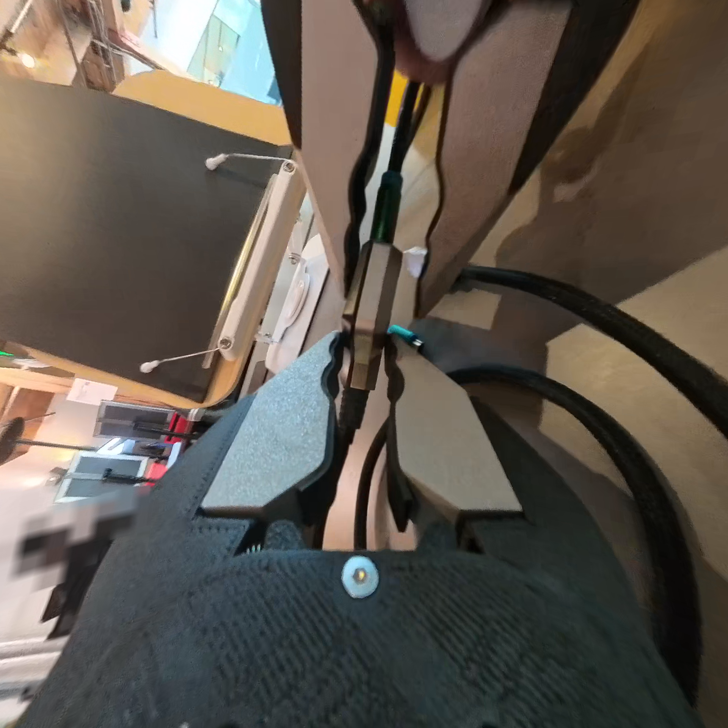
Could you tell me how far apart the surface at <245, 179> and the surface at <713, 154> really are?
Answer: Roughly 0.356m.
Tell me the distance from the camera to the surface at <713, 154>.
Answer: Maybe 0.100m.
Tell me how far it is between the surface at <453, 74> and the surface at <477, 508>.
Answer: Roughly 0.114m in a straight line.
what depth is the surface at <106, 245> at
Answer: The surface at <106, 245> sits about 0.324m away.
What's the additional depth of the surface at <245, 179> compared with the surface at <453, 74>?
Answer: By about 0.241m.
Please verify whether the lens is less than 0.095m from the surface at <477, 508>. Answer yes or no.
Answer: Yes.
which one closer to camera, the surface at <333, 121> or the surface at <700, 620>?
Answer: It's the surface at <700, 620>.
